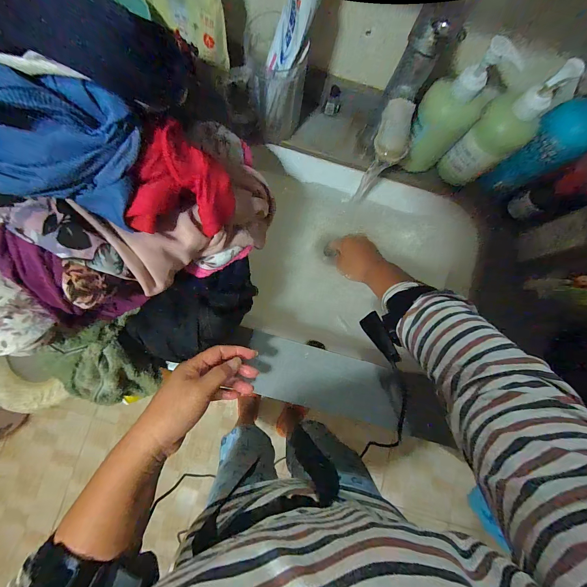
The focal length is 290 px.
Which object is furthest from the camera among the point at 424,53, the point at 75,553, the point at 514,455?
the point at 424,53

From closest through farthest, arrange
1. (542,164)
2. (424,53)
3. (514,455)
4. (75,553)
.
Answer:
(514,455), (75,553), (424,53), (542,164)

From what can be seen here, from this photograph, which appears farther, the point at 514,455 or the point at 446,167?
the point at 446,167

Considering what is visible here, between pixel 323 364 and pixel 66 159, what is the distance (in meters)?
0.36

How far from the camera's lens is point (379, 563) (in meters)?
0.16

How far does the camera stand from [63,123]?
0.20 meters

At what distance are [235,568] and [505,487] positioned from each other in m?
0.18

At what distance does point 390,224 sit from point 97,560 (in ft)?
1.92

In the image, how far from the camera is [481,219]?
0.47m

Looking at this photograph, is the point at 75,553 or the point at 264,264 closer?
the point at 75,553

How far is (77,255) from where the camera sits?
22.9cm

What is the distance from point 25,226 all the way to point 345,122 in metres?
0.44

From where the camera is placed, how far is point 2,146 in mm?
192

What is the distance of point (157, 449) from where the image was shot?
26.5 cm

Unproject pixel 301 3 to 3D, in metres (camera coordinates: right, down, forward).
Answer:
(0.008, -0.288, 0.285)

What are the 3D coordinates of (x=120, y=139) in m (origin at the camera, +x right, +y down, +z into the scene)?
(-0.131, -0.117, 0.217)

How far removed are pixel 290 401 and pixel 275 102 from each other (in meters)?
0.41

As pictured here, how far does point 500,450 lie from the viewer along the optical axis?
0.21m

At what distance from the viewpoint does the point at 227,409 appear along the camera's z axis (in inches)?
48.41

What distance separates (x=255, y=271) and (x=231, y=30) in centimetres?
34.2

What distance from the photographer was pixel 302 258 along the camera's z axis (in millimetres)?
559

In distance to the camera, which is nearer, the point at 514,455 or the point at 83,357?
the point at 514,455

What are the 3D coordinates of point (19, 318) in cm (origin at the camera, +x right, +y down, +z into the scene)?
(-24.7, 2.3, 25.8)
